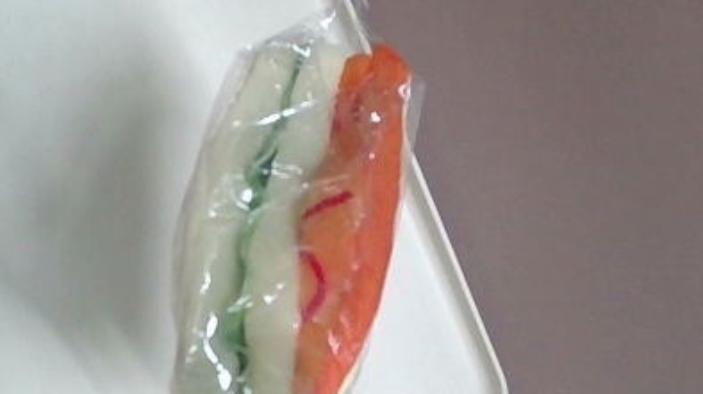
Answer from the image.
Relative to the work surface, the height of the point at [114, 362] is 0.000 metres.
